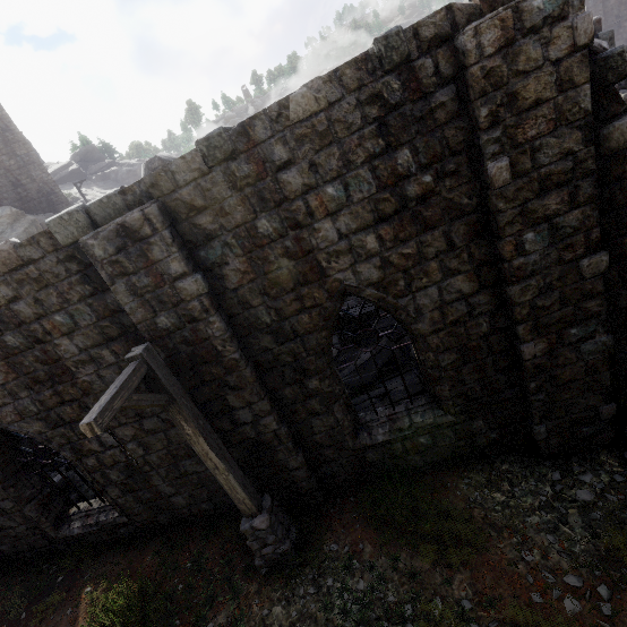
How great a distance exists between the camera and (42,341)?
6.38 meters

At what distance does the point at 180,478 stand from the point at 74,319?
392 cm

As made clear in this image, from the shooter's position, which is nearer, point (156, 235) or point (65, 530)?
point (156, 235)

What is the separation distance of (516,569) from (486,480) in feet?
5.18

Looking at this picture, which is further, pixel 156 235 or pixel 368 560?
pixel 368 560

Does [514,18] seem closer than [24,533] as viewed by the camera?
Yes

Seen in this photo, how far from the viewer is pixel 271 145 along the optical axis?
4838 mm

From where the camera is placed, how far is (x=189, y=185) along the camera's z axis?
509 cm

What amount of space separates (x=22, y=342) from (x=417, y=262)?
6.87m

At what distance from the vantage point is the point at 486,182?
4.80m

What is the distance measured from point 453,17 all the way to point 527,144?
1718 millimetres

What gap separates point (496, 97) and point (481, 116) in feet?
0.76

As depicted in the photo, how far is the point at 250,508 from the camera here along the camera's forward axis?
6276mm

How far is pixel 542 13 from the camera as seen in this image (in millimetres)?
3933

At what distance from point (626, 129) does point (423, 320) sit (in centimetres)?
357

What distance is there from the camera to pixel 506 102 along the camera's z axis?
430cm

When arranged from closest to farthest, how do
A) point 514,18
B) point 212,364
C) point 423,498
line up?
point 514,18 → point 212,364 → point 423,498

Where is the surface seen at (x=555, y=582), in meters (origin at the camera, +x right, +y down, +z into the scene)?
(3.42, 3.81, 5.11)

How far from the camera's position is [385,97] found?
15.0 feet

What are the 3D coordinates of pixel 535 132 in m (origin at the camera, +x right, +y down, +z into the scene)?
(2.73, -2.22, 4.43)

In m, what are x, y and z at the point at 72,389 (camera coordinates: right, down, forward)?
(-4.49, 1.42, 6.80)

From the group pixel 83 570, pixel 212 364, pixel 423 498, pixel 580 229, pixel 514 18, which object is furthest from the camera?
pixel 83 570

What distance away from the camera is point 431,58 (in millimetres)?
4371
